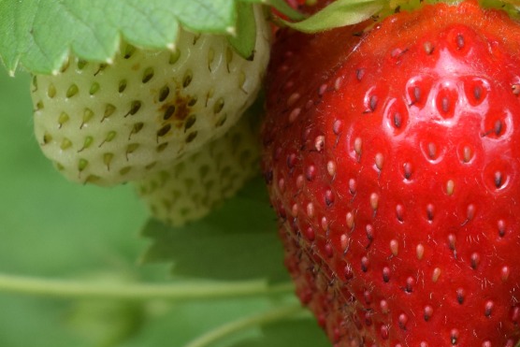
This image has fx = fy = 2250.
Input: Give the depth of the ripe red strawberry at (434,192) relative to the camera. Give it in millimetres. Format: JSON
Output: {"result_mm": 207}
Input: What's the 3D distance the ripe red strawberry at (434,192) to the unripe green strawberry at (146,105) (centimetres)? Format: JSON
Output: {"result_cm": 2.8}
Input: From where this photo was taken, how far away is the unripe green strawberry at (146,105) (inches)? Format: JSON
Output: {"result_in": 8.3}
